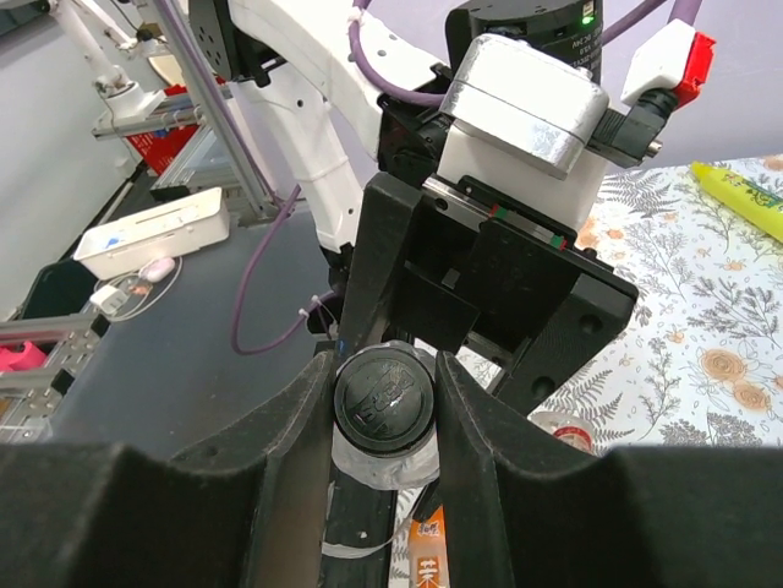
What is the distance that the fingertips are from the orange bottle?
about 0.297 m
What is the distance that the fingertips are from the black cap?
about 0.020 m
